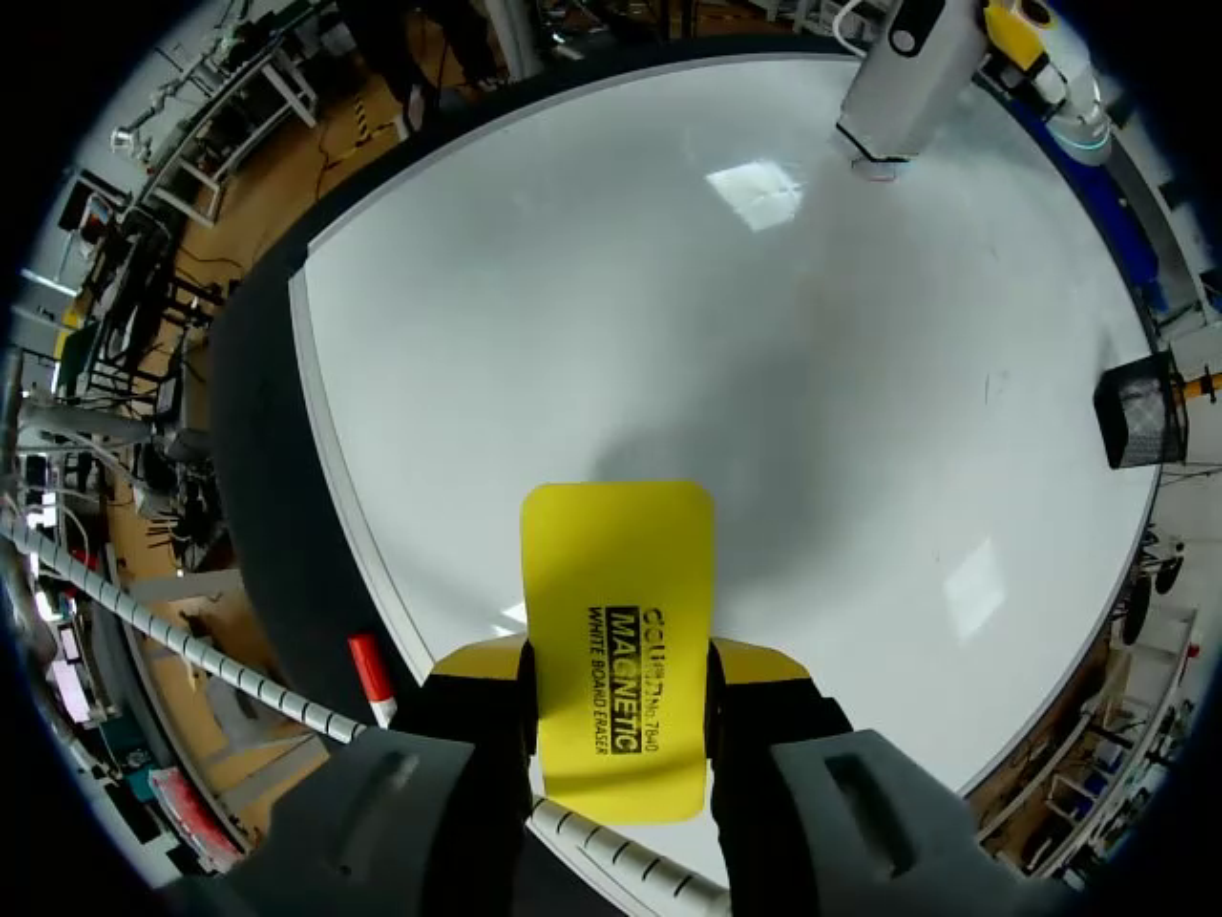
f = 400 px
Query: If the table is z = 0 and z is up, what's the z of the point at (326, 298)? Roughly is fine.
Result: ~0 mm.
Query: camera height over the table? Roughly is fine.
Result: ~166 mm.
